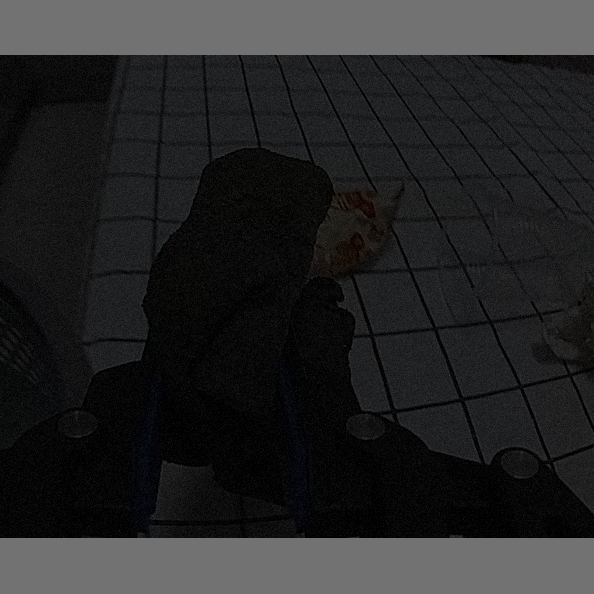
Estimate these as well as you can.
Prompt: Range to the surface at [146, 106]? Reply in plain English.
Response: The surface at [146, 106] has a depth from the camera of 0.405 metres.

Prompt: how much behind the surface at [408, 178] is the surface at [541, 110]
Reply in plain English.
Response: Behind the surface at [408, 178], at a greater camera distance, sits the surface at [541, 110], by 0.131 metres.

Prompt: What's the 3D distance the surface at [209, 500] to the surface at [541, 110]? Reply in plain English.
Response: The surface at [541, 110] lies at a distance from the surface at [209, 500] of about 0.534 metres.

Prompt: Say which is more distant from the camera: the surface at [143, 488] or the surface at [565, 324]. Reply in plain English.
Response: Of the surface at [143, 488] and the surface at [565, 324], the more distant from the viewpoint is the surface at [565, 324].

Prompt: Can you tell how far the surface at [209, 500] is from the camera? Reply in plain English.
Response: Looking through the camera, the surface at [209, 500] is about 0.205 metres away.

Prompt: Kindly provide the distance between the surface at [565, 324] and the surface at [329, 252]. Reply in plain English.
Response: The distance separating the surface at [565, 324] and the surface at [329, 252] is roughly 0.153 metres.

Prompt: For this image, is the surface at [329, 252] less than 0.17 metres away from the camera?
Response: No.

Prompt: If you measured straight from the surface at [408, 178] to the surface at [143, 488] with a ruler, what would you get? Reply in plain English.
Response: The 3D distance between the surface at [408, 178] and the surface at [143, 488] comes to 0.355 metres.

